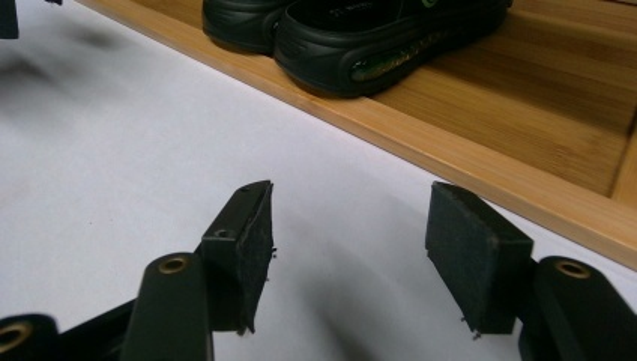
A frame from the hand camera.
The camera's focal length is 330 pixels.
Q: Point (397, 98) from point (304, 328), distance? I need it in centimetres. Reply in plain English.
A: It's about 12.7 centimeters.
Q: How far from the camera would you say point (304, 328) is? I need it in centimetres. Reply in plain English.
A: Around 11.5 centimeters.
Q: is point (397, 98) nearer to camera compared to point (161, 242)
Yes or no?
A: no
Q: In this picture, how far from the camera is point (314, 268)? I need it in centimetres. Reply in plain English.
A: 12.9 centimeters or so.
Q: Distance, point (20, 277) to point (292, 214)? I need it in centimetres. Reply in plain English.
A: About 11.8 centimeters.
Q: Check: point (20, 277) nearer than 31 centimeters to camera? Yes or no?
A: yes
